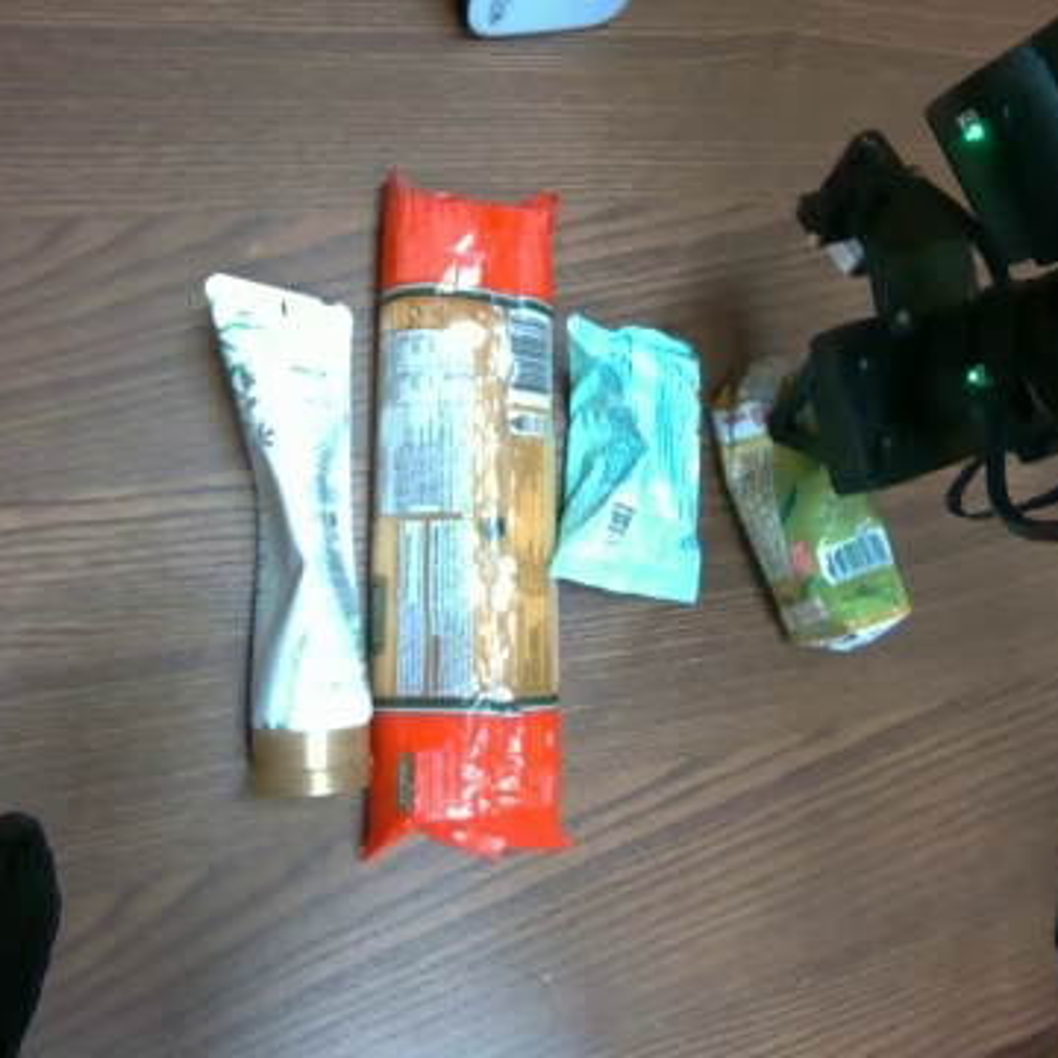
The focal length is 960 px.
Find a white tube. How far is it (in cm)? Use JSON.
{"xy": [286, 336], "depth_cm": 39.9}
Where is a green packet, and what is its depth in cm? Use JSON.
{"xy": [815, 530], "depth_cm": 45.6}
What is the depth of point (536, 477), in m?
0.428
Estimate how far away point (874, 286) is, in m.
0.375
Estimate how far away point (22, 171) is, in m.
0.410
